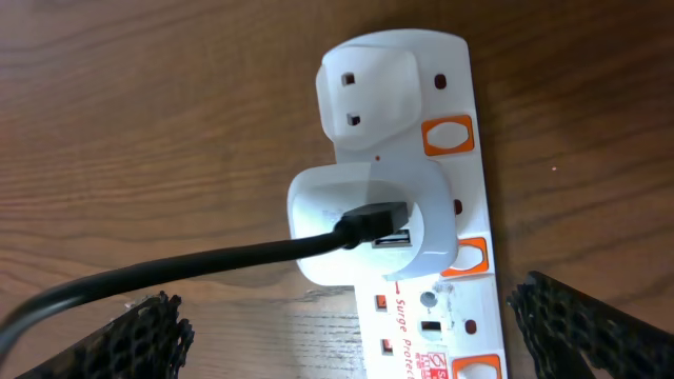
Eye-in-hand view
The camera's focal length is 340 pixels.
* **fingertips to the white adapter at column 394, row 83 along approach axis:** 3.2 inches
* **gripper lateral delta to the white adapter at column 394, row 83:** right: 1.0 inches
* **Vertical direction from the gripper's centerline to the white adapter at column 394, row 83 in wrist view:** up
